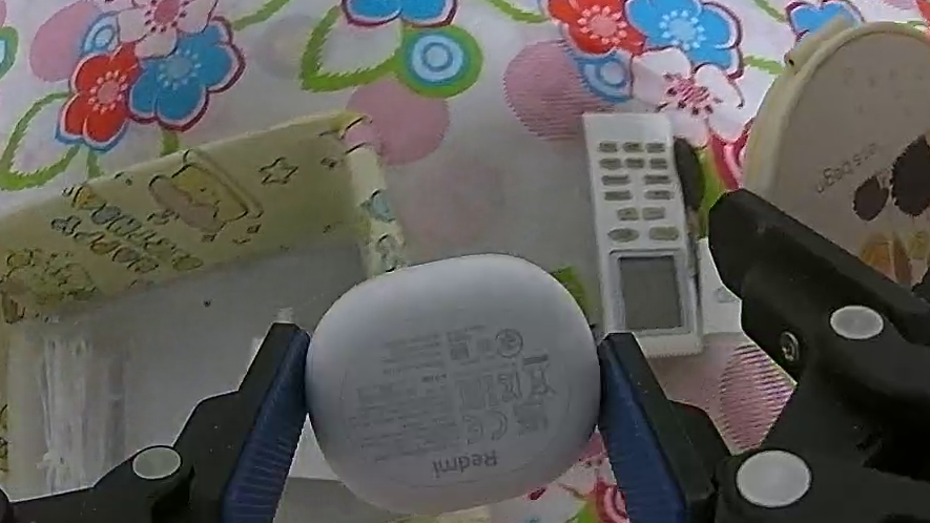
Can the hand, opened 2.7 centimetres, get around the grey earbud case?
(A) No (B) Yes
A
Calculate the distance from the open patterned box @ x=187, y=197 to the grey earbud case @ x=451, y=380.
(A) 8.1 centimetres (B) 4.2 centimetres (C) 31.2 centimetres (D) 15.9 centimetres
D
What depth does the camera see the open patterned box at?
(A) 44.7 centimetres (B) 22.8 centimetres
B
